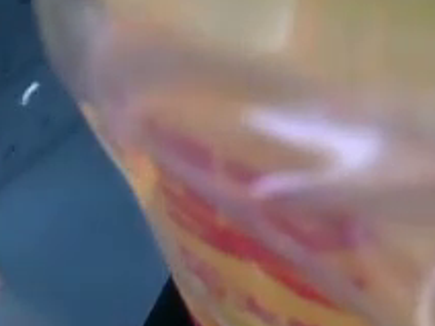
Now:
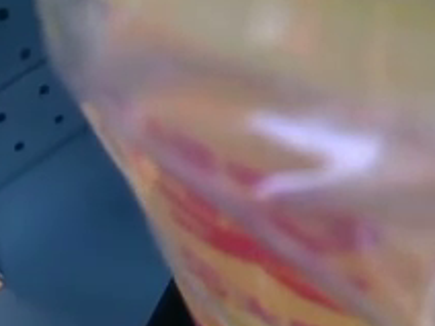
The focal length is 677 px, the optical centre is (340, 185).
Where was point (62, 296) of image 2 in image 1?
[58, 295]
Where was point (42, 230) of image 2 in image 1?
[36, 232]
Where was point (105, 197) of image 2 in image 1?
[97, 197]
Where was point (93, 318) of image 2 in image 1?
[89, 316]
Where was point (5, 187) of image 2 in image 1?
out of view
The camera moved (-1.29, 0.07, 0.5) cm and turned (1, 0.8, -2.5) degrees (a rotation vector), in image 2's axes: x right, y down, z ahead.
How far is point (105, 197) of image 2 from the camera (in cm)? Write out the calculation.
Same point in image 1: (97, 197)
Lens distortion: small
Corrected for the turn = (97, 197) rotated by (-1, -0.8, 2.5) degrees = (86, 198)
Shift in x = 86 − 105 = -19 px
Pixels from centre = 86 − 340 = -254 px
Depth = (focal length × move right − pixels from centre × move ahead) / shift = (677 × (-1.29) − (-254) × 0.5) / (-19) = (-873.33 − (-127)) / (-19) = -746.33 / (-19) = 39.3 cm
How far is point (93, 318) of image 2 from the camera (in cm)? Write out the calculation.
Same point in image 1: (89, 316)
Lens distortion: small
Corrected for the turn = (89, 316) rotated by (-1, -0.8, 2.5) degrees = (72, 318)
Shift in x = 72 − 93 = -21 px
Pixels from centre = 72 − 340 = -268 px
Depth = (focal length × move right − pixels from centre × move ahead) / shift = (677 × (-1.29) − (-268) × 0.5) / (-21) = (-873.33 − (-134)) / (-21) = -739.33 / (-21) = 35.2 cm
